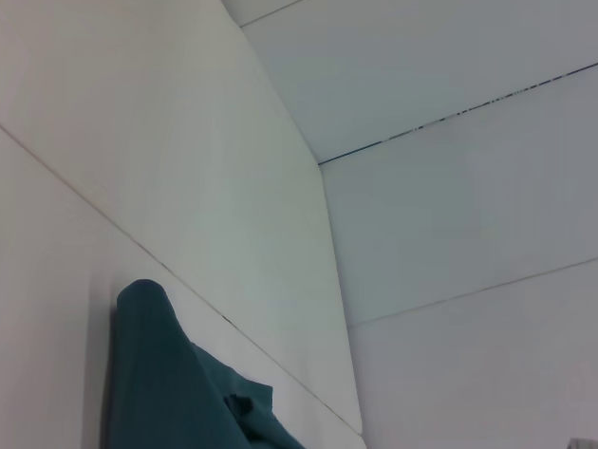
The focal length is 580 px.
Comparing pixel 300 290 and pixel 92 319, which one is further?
pixel 300 290

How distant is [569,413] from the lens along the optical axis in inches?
32.00

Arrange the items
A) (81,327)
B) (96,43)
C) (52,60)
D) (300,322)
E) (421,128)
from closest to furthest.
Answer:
(81,327)
(52,60)
(96,43)
(300,322)
(421,128)

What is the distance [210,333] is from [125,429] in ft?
0.598

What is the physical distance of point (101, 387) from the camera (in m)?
0.353

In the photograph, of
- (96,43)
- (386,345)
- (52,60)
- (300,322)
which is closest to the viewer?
(52,60)

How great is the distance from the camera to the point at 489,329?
91.4cm

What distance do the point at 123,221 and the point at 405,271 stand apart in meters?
0.677

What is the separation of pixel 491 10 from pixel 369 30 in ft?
0.657

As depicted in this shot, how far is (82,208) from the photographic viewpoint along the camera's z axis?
39.3 centimetres

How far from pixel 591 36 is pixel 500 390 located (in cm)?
63.4

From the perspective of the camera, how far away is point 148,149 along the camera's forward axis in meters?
0.515

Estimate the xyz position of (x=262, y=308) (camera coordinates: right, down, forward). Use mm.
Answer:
(-42, 96, 656)

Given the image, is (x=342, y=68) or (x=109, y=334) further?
(x=342, y=68)

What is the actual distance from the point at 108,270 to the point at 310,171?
77.5cm

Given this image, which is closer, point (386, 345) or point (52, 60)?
point (52, 60)

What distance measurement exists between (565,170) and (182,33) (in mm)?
669

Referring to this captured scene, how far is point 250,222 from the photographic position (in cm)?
70.9

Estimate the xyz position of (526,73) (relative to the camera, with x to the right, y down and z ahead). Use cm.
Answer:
(41.6, -27.7, 107.8)

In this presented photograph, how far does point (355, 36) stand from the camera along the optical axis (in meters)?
0.985

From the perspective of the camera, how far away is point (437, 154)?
111.3cm

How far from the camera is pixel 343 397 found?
0.868m

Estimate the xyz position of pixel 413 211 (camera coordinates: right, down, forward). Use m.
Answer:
(0.212, -0.025, 1.078)
